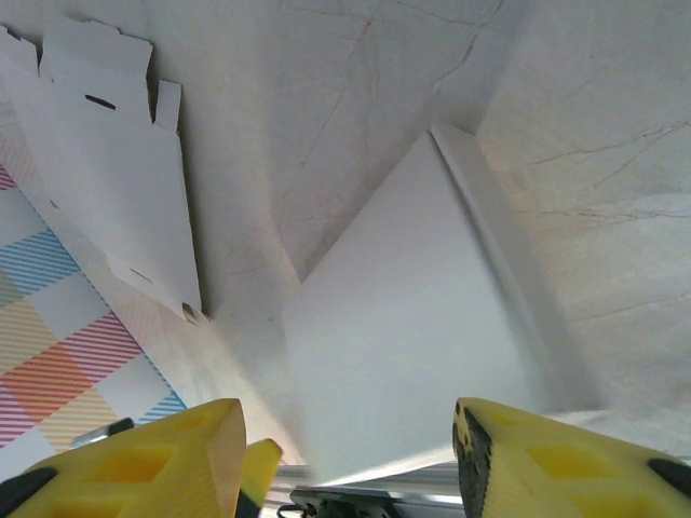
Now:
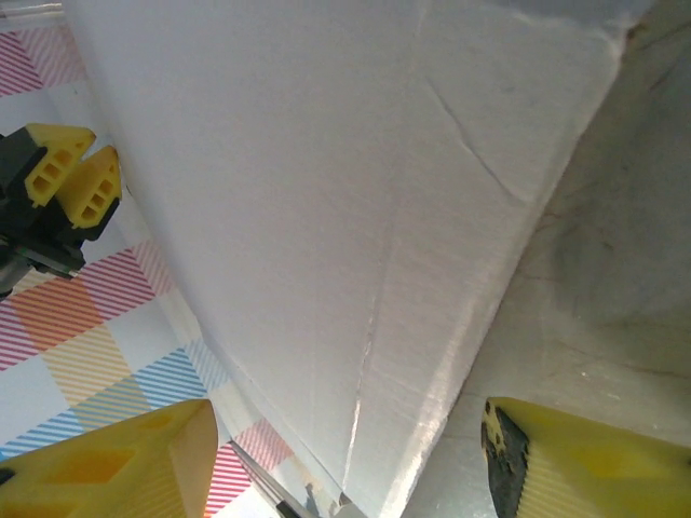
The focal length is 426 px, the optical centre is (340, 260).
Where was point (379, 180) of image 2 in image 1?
[358, 149]
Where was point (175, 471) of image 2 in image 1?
on the gripper
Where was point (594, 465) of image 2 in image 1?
on the gripper
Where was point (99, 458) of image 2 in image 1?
on the gripper
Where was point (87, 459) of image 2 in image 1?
on the gripper
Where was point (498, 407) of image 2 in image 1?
on the gripper
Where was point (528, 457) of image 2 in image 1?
on the gripper
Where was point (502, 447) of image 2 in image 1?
on the gripper
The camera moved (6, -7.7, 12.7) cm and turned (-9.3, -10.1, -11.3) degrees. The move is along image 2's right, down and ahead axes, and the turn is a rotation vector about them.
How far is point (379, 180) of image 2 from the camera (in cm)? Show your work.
Same point in image 1: (358, 149)
Lens distortion: small
Corrected for the turn = (358, 149) rotated by (9.3, 10.1, 11.3) degrees = (468, 81)
Parallax in y = 81 - 180 = -99 px
Pixels from centre = 81 - 260 = -179 px
Depth = (focal length × move down - pixels from centre × move ahead) / parallax = (426 × (-7.7) - (-179) × 12.7) / (-99) = (-3280.2 - (-2273.3)) / (-99) = -1006.9 / (-99) = 10.2 cm
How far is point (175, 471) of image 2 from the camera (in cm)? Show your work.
Same point in image 1: it moves with the camera, so can't triangulate
Depth by eye ≈ 7.4 cm
